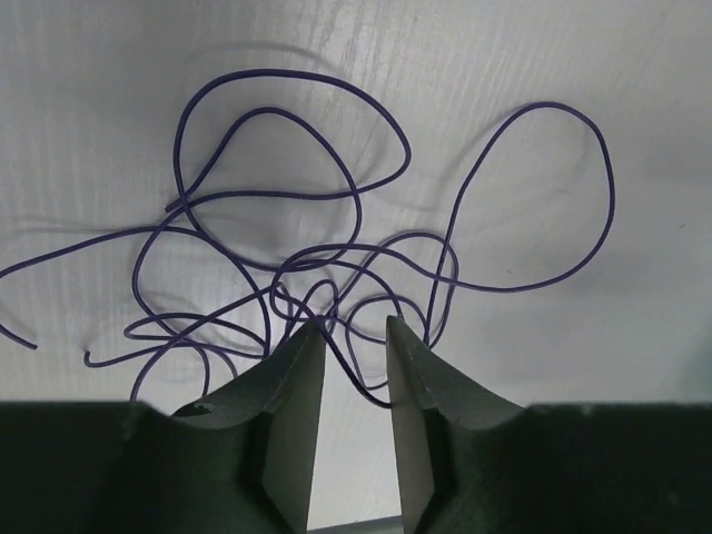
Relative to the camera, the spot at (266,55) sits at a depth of 128 mm.
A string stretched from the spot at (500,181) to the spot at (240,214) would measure 103 mm.
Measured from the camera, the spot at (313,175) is 153 mm away.
